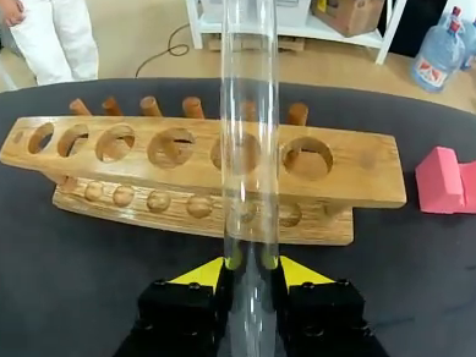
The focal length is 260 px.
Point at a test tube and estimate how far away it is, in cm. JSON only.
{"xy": [249, 39], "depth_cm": 9.0}
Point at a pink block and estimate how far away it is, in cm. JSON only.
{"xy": [439, 184], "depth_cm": 16.1}
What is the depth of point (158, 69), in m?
1.420
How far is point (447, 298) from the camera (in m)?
0.146
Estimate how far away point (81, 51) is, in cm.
91.5
